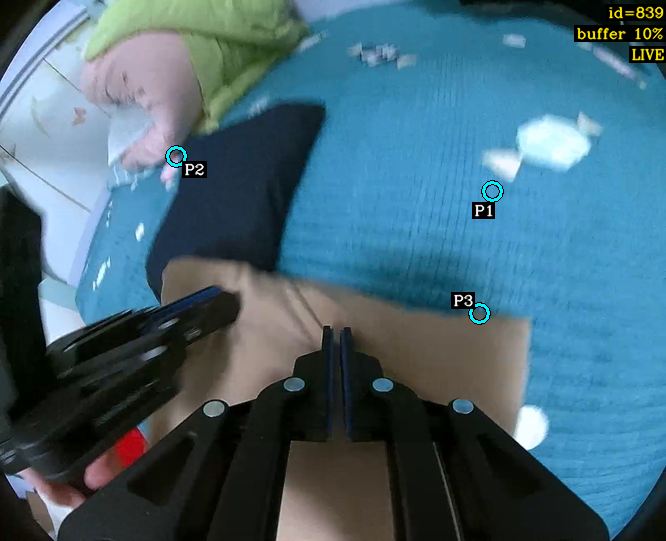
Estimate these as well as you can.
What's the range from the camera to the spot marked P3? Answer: 145 mm
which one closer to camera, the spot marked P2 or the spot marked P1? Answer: the spot marked P1
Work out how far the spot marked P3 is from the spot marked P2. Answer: 563 mm
